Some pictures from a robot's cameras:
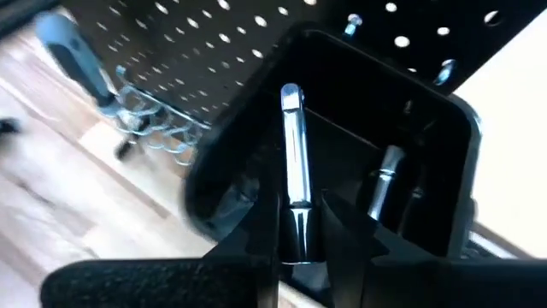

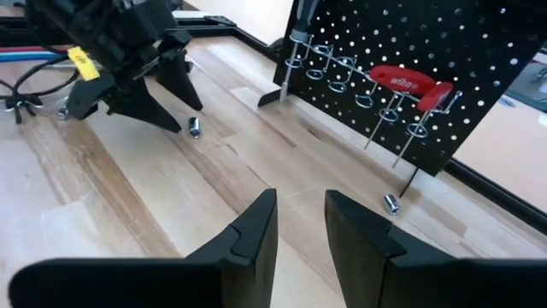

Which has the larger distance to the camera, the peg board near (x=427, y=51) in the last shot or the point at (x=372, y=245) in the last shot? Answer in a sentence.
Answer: The peg board near (x=427, y=51) in the last shot is deeper.
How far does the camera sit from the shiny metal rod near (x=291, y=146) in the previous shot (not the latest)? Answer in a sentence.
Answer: Its depth is about 10.3 cm.
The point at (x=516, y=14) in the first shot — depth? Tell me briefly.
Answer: Roughly 10.6 cm.
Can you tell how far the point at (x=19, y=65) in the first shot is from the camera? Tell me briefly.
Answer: About 42.6 cm.
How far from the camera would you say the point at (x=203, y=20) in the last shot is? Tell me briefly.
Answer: 68.5 cm, roughly.
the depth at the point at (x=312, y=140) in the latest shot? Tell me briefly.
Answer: Roughly 42.7 cm from the viewpoint.
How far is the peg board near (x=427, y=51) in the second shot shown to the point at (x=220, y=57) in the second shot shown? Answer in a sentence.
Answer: I'd say 40.5 cm.
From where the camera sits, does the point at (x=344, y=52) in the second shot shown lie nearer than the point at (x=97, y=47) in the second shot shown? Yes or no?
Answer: no
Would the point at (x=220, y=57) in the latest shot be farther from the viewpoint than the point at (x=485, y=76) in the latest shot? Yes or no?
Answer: yes
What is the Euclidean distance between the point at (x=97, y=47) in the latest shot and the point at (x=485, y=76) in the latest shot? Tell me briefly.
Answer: ~42.8 cm
